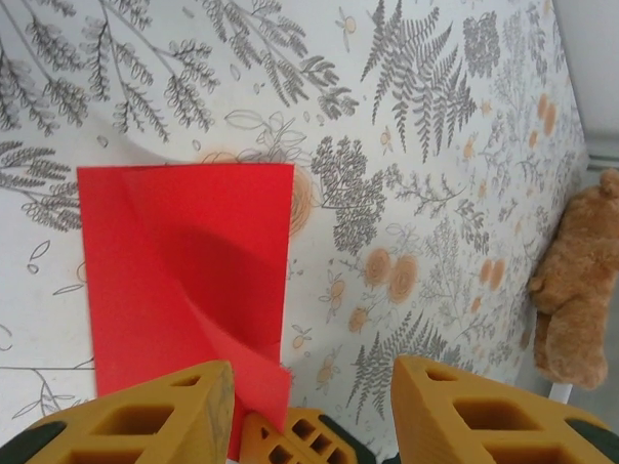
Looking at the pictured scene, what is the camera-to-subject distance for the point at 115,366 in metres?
0.165

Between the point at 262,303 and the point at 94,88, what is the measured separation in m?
0.129

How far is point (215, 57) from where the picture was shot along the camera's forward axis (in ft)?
0.549

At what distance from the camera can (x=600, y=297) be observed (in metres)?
0.526

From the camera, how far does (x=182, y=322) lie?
0.182m

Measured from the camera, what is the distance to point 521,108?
0.418 metres

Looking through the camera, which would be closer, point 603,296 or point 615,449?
point 615,449

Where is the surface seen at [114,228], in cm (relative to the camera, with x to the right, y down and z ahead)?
(-7.5, -0.1, 15.3)

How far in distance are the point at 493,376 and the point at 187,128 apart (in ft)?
1.819

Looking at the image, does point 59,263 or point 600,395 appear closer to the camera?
point 59,263

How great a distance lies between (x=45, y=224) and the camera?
137 mm

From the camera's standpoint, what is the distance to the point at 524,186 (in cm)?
47.7

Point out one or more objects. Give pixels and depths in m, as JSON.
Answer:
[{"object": "red paper", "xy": [187, 279], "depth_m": 0.179}]

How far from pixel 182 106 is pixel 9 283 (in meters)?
0.089

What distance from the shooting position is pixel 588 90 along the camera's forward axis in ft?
1.991

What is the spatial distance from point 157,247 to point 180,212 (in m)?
0.017

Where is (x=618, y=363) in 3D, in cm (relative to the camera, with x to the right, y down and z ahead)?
(49.5, 21.0, 64.9)

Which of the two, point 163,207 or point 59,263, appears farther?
point 163,207
